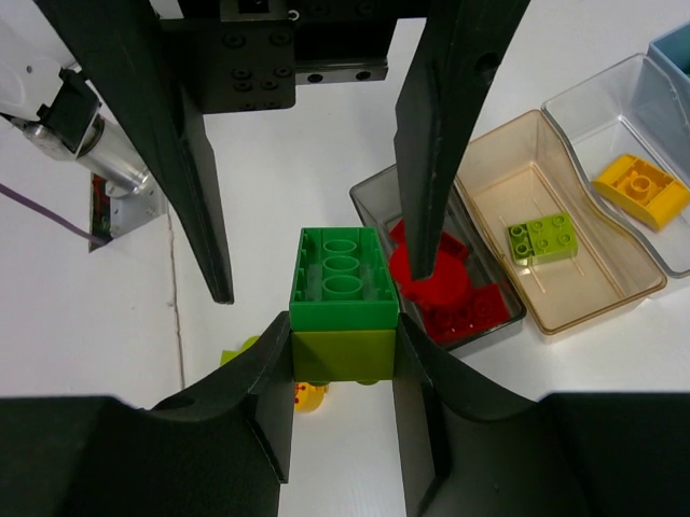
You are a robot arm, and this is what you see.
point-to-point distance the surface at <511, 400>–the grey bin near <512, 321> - 22.0 cm.
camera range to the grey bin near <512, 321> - 28.1 cm.
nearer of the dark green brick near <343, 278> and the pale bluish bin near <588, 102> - The dark green brick.
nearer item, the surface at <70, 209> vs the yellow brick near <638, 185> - The yellow brick near <638, 185>.
